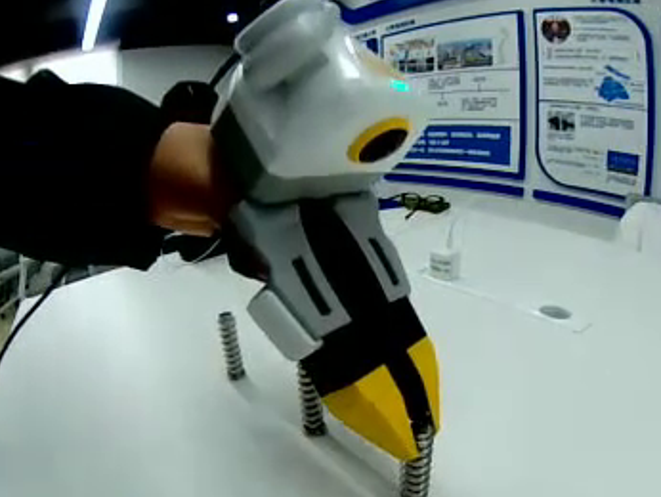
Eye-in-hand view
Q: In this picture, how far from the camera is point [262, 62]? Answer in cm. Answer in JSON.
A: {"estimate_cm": 13.8}
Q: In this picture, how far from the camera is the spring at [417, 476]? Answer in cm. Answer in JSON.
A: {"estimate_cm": 16.9}
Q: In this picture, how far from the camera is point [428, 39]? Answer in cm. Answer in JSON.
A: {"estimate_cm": 244.6}
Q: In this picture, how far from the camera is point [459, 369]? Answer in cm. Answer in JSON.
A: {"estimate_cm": 31.6}
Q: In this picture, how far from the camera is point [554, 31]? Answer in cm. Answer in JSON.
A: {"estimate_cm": 172.7}
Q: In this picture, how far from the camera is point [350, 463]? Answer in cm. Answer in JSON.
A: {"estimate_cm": 21.7}
